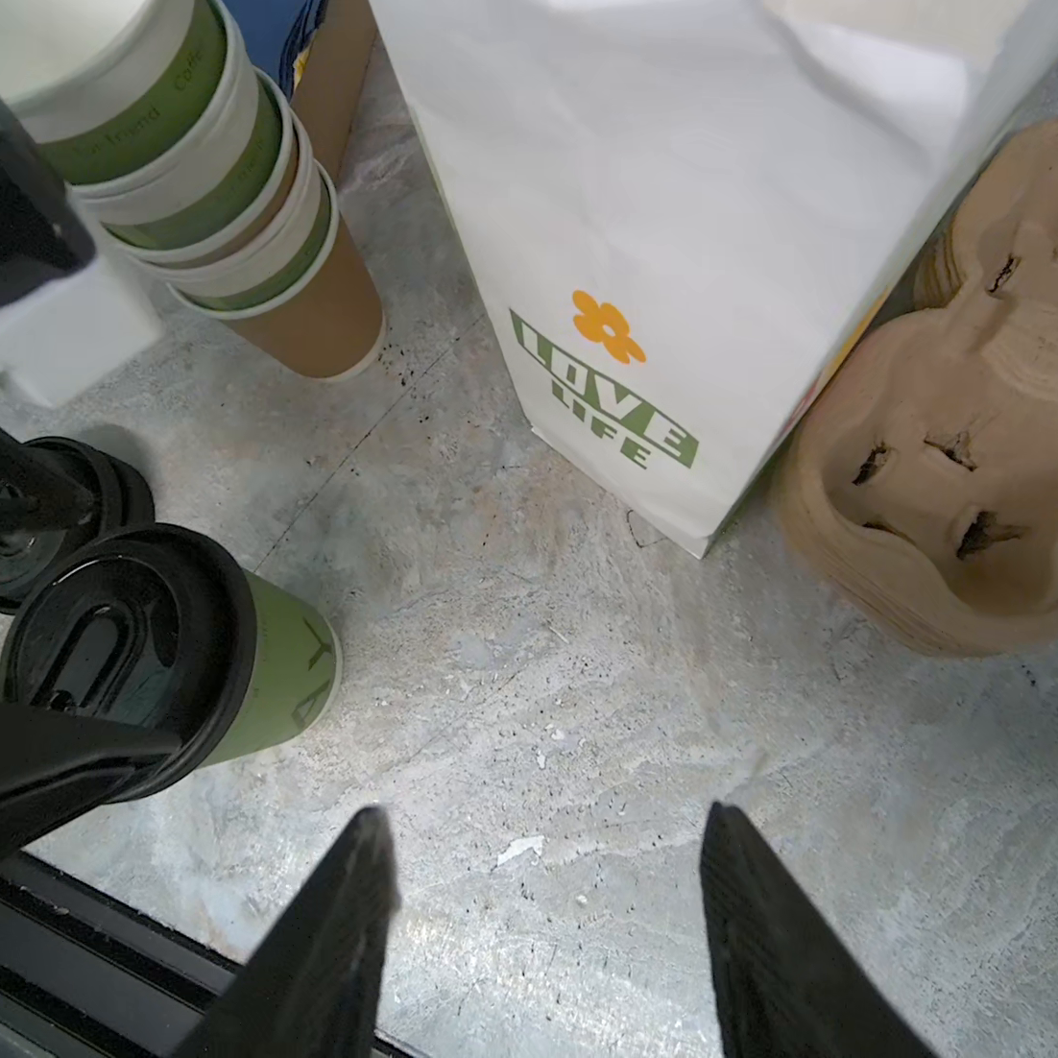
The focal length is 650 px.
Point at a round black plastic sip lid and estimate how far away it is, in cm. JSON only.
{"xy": [130, 639], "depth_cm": 21.2}
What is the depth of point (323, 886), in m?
0.08
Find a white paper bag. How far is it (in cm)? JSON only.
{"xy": [712, 95], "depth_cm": 8.5}
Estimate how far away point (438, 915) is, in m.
0.28
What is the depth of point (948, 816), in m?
0.27
